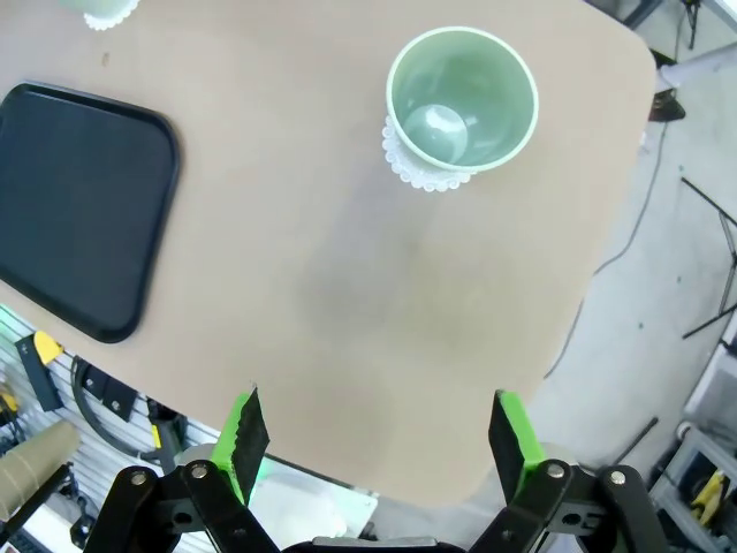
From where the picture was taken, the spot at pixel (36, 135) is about 378mm away.
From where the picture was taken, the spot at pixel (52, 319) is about 425mm away.
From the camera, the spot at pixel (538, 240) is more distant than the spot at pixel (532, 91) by 173mm.
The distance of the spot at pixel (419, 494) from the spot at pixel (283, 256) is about 311mm.
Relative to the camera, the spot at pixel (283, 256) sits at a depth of 398mm.
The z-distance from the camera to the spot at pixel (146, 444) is 624mm.
